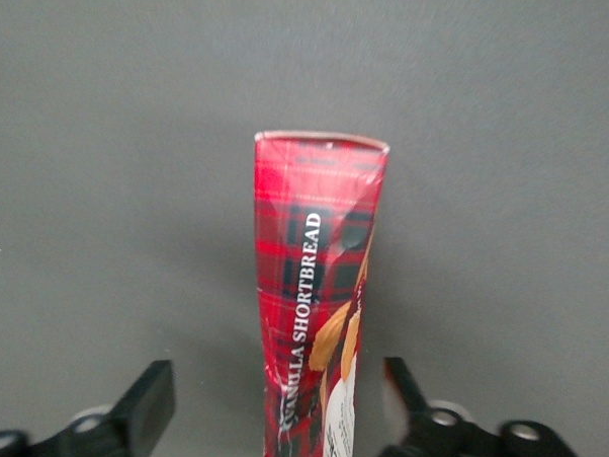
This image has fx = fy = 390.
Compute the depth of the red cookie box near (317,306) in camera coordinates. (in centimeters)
Relative to the camera, the red cookie box near (317,306) sits at a depth of 13 cm.
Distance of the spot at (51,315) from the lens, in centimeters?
From where the picture was taken, the spot at (51,315) is about 26 cm away.
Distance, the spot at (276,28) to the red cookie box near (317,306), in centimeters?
As the crow flies, the spot at (276,28) to the red cookie box near (317,306) is 15 cm.
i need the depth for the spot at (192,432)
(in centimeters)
The camera sees the spot at (192,432) at a depth of 27 cm.
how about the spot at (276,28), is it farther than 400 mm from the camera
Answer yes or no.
no
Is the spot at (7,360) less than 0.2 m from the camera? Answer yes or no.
no
